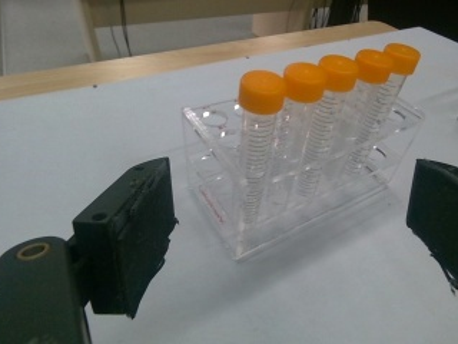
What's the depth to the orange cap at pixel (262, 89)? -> 13.3 cm
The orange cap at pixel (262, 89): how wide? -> 2.0 cm
